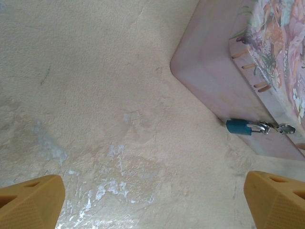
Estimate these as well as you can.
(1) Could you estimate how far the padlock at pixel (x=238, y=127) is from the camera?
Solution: 22.8 centimetres
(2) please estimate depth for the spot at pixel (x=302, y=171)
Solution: 43.0 centimetres
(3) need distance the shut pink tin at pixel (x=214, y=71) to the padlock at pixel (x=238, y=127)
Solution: 9.5 centimetres
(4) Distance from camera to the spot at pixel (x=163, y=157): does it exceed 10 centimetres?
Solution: yes
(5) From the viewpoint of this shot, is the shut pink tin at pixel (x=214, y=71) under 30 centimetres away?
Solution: yes
